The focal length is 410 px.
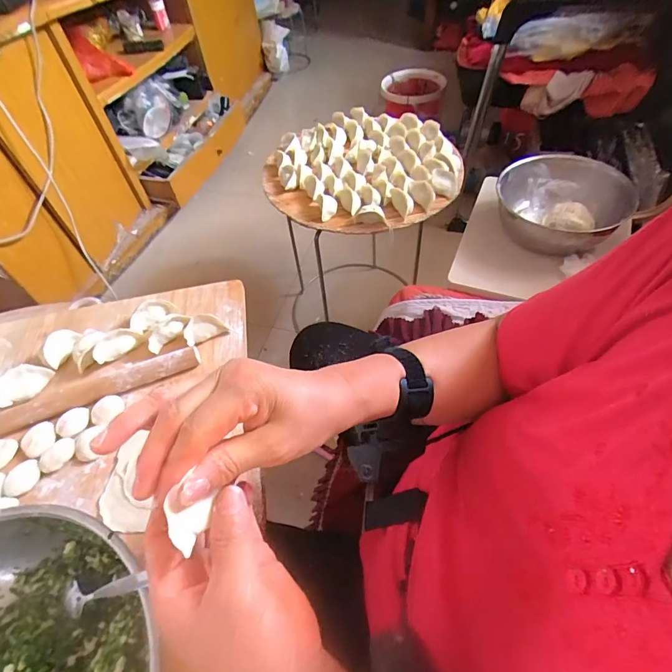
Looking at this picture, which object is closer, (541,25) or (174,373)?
(174,373)

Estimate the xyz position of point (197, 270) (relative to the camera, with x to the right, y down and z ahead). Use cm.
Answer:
(-48.2, -22.9, 144.2)

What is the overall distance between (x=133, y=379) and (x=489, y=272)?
0.597 metres

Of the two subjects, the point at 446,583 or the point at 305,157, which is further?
the point at 305,157

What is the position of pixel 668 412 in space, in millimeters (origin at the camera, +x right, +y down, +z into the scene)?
(155, 35, 192)

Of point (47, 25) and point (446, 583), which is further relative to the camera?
point (47, 25)

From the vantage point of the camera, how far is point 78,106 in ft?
3.887

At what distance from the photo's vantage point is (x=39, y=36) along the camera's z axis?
102.2 cm

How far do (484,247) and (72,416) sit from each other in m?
0.716

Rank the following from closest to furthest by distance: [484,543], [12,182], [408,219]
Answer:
[484,543], [408,219], [12,182]

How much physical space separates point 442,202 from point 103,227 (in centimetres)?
108.5

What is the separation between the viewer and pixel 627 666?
174mm

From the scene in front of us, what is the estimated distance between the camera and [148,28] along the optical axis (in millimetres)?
1548

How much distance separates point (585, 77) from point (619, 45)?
101 mm

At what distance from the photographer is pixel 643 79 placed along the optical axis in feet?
3.482

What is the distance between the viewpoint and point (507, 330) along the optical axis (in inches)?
14.31

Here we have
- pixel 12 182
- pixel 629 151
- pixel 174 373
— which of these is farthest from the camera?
pixel 629 151

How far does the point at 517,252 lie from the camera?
0.767 meters

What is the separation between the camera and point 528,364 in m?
0.322

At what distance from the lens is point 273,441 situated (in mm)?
241

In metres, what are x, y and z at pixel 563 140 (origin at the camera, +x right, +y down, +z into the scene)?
(0.674, -0.578, 1.222)

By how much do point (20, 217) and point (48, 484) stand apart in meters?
0.911

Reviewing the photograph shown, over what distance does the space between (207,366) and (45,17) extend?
3.571 feet
